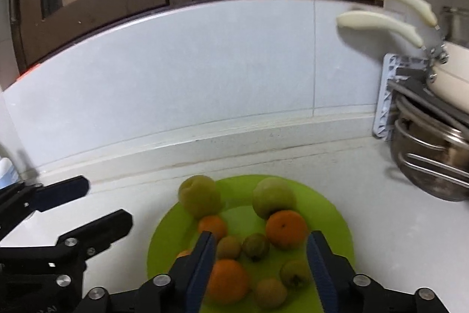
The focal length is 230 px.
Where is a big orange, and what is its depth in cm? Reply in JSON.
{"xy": [286, 229], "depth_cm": 22.5}
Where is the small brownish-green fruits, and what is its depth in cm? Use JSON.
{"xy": [255, 247], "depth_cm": 22.2}
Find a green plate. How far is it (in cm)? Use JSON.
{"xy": [337, 216], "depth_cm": 25.3}
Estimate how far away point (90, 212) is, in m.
0.30
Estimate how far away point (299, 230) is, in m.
0.23
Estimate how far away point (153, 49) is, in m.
0.27
